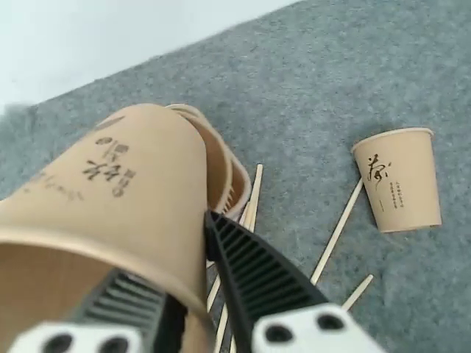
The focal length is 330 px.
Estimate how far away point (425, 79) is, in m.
0.431
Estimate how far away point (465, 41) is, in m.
0.463
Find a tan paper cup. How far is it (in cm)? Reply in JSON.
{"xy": [394, 159], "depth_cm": 31.5}
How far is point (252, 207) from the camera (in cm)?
34.9
